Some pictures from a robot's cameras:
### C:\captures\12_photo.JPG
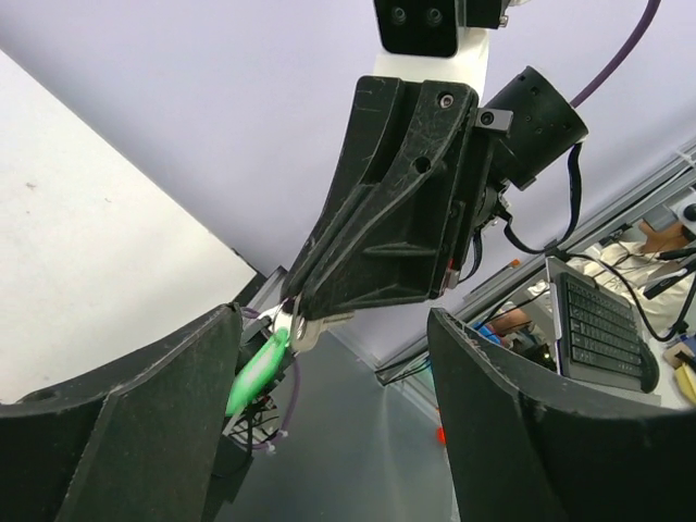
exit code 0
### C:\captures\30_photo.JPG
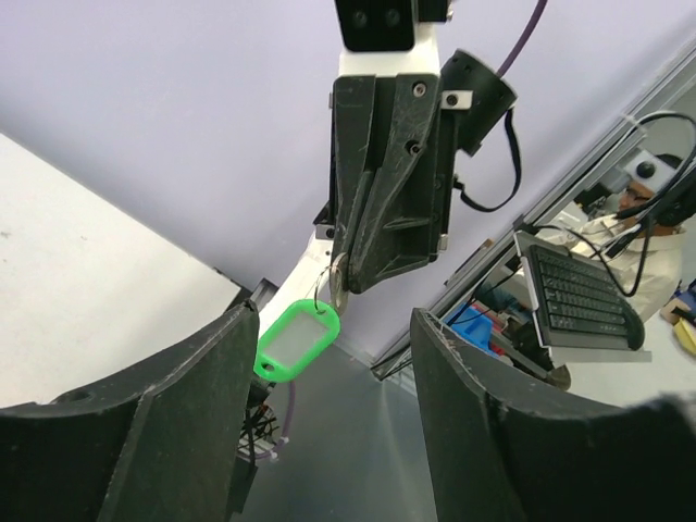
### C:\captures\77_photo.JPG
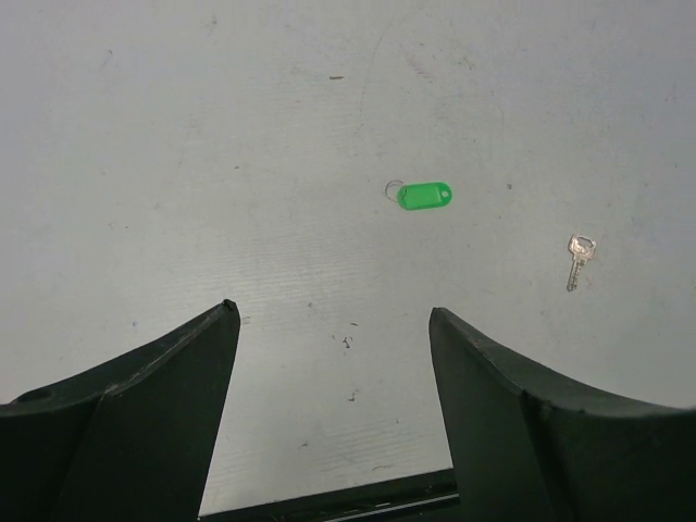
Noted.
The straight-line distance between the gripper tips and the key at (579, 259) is 306 mm.
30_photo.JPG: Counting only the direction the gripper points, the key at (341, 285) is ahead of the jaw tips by 24 mm.
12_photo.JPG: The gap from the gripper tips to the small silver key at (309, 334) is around 20 mm.
